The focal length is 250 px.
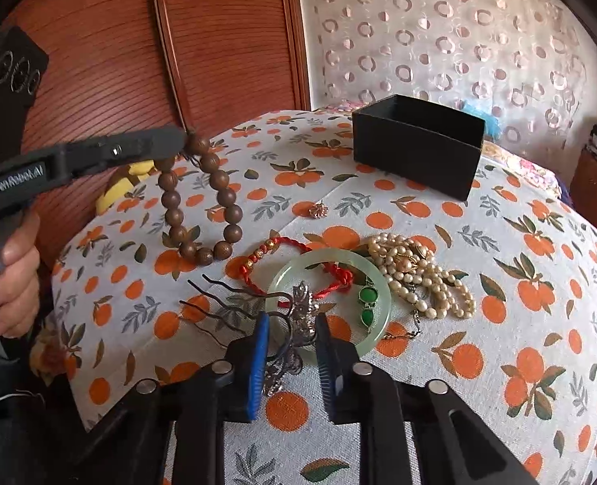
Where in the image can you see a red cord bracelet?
(289,245)

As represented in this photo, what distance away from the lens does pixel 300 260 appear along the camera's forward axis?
0.156 m

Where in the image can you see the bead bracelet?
(199, 201)

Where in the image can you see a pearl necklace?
[422, 274]

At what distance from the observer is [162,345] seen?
13.0cm

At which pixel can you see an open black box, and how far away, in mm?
(418,148), 195 mm

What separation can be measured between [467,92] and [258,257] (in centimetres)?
208.7

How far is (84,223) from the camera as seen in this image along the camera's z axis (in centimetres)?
55.7

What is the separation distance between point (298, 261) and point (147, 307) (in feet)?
0.376

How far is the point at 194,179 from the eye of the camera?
0.901 ft

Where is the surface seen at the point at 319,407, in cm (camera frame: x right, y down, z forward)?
(1.1, 7.8, 10.0)

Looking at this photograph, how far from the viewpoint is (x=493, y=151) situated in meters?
0.904

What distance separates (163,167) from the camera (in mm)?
128

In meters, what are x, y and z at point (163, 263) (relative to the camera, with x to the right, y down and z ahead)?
(-0.110, 0.016, 0.181)

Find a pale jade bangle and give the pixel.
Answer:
(378, 309)

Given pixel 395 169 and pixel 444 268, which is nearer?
pixel 444 268

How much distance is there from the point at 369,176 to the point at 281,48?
1.192 m

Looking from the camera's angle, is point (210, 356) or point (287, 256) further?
point (287, 256)

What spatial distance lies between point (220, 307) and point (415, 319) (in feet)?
0.381

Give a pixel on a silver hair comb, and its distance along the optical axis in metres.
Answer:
[303, 306], 0.122 metres

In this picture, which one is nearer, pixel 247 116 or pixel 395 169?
pixel 395 169

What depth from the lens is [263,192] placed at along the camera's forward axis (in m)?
0.231

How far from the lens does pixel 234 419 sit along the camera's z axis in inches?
2.41
